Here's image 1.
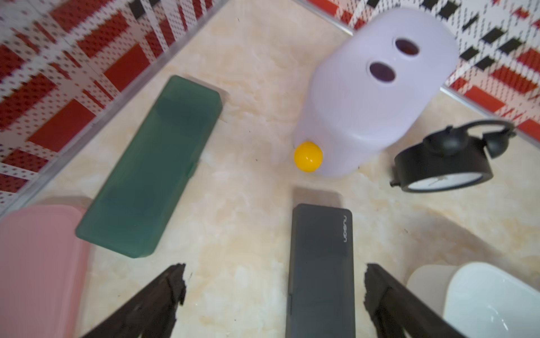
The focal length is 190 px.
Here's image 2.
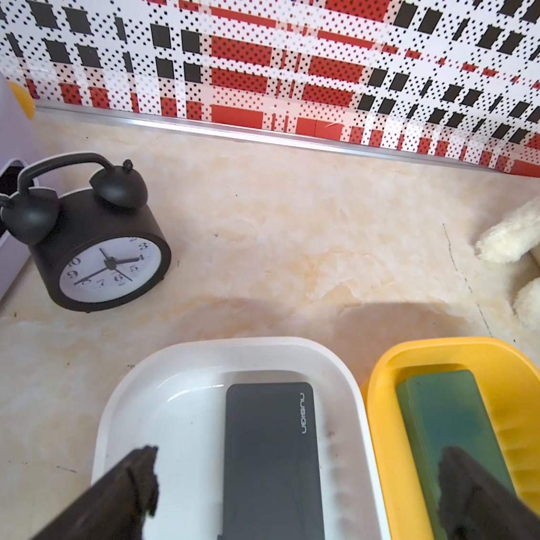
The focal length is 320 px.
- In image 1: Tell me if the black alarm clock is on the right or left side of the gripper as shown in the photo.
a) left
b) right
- b) right
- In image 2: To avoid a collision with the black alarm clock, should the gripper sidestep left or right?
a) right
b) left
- a) right
